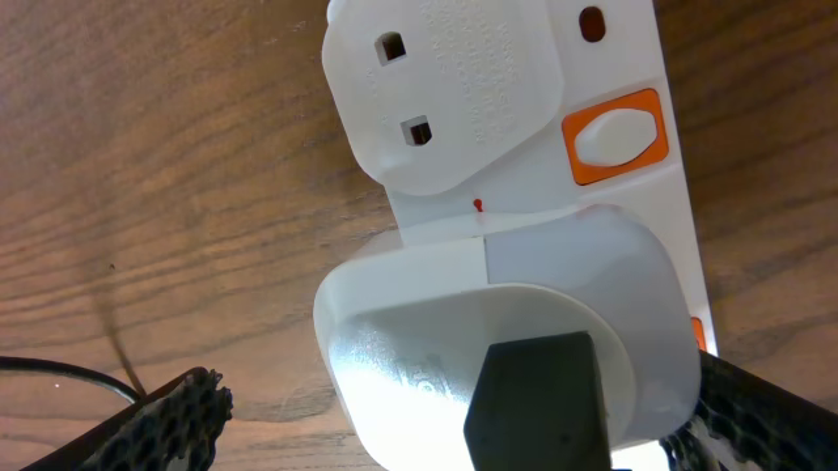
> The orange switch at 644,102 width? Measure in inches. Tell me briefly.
About 0.8 in across.
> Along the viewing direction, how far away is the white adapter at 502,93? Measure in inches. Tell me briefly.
Around 3.5 in.
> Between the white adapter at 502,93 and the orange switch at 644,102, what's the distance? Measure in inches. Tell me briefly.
About 1.2 in.
